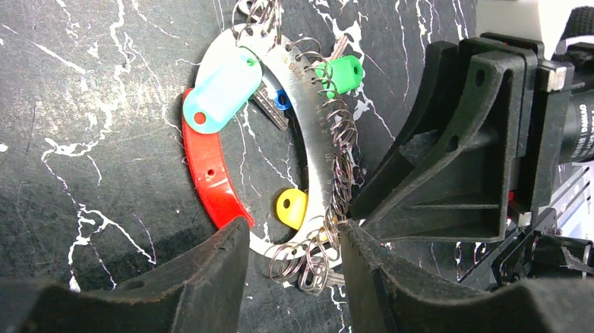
> So that the arms' paths don't cross, which object should the right-hand arm in the image handle, the teal tag located at column 218, row 96 or the green key located at column 348, row 75?
the green key
> Copying the photo's arrangement of the green key located at column 348, row 75 and the teal tag located at column 218, row 96 onto a shelf, which side would the green key located at column 348, row 75 occupy, right or left?
right
